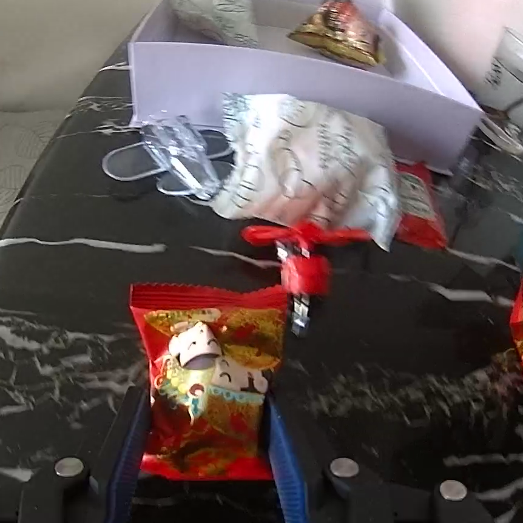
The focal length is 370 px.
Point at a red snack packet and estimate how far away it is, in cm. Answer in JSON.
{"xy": [213, 345], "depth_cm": 11.1}
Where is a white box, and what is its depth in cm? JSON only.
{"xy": [180, 63], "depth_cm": 17.7}
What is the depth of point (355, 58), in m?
0.27
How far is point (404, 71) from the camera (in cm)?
26.3
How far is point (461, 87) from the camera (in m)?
0.19
